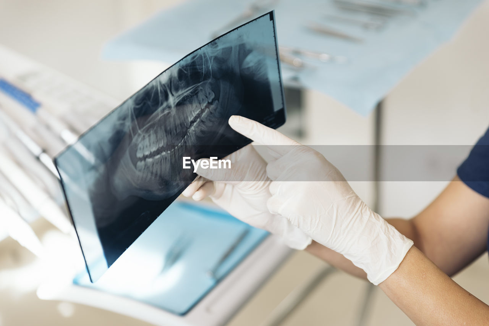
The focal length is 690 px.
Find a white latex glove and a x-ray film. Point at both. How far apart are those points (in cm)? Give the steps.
White latex glove: at (326, 204), depth ≈ 73.8 cm
X-ray film: at (166, 135), depth ≈ 68.4 cm
Offset across the image ≈ 17.9 cm
Depth offset = 73.8 - 68.4 = 5.4 cm
Total distance = √(offset across the image² + depth offset²) = √(17.9² + 5.4²) = 18.7 cm
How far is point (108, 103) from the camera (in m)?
1.068
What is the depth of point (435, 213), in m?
0.952
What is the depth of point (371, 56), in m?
1.079
